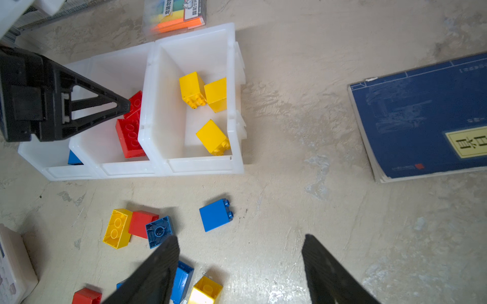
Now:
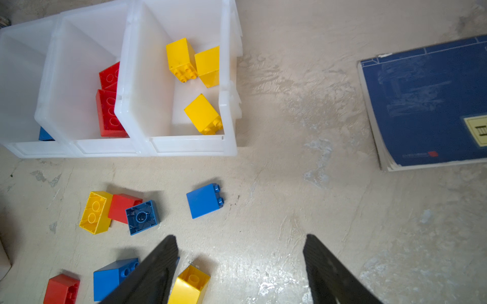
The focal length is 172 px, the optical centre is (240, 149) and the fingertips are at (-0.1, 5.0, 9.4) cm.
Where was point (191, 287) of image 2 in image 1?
[206, 296]
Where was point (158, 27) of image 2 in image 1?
[172, 63]
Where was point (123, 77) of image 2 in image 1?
[145, 110]
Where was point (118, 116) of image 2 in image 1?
[141, 143]
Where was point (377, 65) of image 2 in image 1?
[364, 89]
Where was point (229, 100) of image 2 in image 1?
[236, 127]
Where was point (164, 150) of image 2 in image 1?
[179, 170]
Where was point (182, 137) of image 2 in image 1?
[195, 159]
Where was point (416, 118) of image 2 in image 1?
[402, 134]
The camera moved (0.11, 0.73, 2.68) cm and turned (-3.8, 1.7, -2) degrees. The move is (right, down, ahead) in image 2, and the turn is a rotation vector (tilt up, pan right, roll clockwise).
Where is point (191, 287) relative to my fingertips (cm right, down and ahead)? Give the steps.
Match in image 1: (206, 296)
Lens distortion: small, but non-square pixels can throw off triangulation
Estimated depth ≈ 19.1 cm
Right of the camera ≈ -5.5 cm
Down from the camera ≈ 14.4 cm
Offset = (right, down, depth) − fingertips = (-5.5, 14.4, 19.1) − (-0.1, 5.0, 9.4) = (-5.4, 9.4, 9.7) cm
Between the fingers? no
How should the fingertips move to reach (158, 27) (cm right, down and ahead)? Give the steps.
Match in image 1: (172, 63)
Lens distortion: small
Without the rotation = (172, 63) rotated by (3.8, -1.7, 2) degrees = (167, 44)
Shift in y = 44 − 27 = 17 px
Pixels from centre = 44 − 149 = -105 px
Depth = (focal length × move down − pixels from centre × move ahead) / shift = (172 × 0.73 − (-105) × 2.68) / 17 = (125.56 − (-281.4)) / 17 = 406.96 / 17 = 23.9 cm
Right of the camera ≈ -11.5 cm
Down from the camera ≈ -16.0 cm
Offset = (right, down, depth) − fingertips = (-11.5, -16.0, 23.9) − (-0.1, 5.0, 9.4) = (-11.4, -21.0, 14.5) cm
Between the fingers? no
